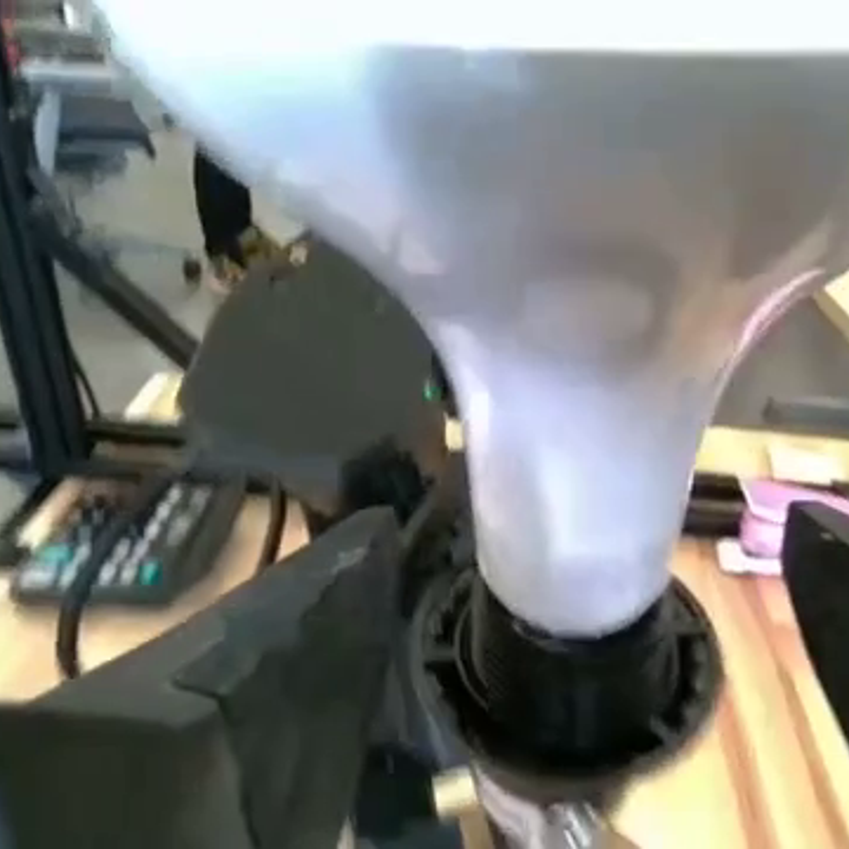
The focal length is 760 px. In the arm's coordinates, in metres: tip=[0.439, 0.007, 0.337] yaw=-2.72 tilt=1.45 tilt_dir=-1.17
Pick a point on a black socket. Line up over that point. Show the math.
Black socket: pixel (562, 668)
Spot straight below the gripper: (594, 552)
Gap right in the picture ≈ 0.000 m
Gap up in the picture ≈ 0.009 m (as if seen from straight overhead; perspective puts the point's pixel below the landing spot)
Picture right, in the arm's axes = (cos(yaw), sin(yaw)) = (cos(-2.72), sin(-2.72)) = (-0.912, -0.409)
Picture up, in the arm's axes = (-sin(yaw), cos(yaw)) = (0.409, -0.912)
Move = gap right × picture right + gap up × picture up = 0.000 × (-0.912, -0.409) + 0.009 × (0.409, -0.912) = (0.004, -0.008) m
Target = tip + move = (0.439, 0.007) + (0.004, -0.008) = (0.443, -0.001) m
Distance to move = √(0.004² + (-0.008)²) = 0.009 m
Lined up before the move (within 0.02 m)? 0.009 < 0.02, so yes
